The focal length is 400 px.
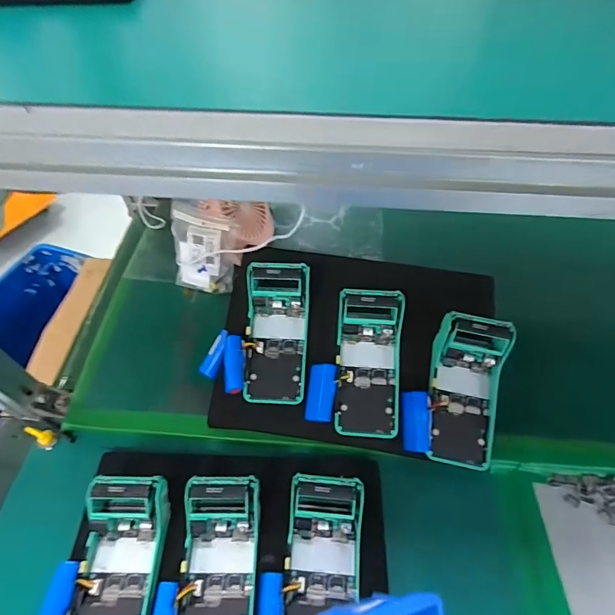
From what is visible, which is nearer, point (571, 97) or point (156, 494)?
point (156, 494)

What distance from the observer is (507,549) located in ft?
1.527

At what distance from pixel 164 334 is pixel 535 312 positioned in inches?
24.38

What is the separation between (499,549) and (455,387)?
18.5 cm

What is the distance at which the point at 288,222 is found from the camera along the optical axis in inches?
29.62

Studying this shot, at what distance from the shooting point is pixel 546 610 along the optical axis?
1.403ft

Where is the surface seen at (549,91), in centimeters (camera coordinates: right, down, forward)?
(44.2, -39.6, 75.0)

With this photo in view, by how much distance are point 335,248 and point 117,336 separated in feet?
1.250

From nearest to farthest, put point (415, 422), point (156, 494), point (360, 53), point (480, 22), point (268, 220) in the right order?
point (156, 494) < point (415, 422) < point (268, 220) < point (480, 22) < point (360, 53)

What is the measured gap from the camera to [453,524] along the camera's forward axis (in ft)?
1.609

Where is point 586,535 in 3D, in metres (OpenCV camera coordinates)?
(0.317, 0.259, 0.466)

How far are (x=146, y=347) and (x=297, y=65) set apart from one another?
2.191ft

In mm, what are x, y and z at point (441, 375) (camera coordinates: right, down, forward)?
(171, 88, 522)

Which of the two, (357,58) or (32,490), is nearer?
(32,490)

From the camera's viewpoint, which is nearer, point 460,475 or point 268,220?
point 460,475

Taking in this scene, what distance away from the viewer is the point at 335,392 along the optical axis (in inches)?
19.04

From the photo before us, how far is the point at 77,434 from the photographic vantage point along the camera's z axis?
0.526 meters

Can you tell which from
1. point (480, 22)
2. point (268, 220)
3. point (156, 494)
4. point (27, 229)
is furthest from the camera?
point (27, 229)

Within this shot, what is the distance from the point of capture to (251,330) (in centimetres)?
51.7

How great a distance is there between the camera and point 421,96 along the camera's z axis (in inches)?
35.00

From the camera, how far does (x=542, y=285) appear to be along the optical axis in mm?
698

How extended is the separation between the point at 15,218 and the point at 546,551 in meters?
1.932

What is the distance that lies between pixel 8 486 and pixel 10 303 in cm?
58.9
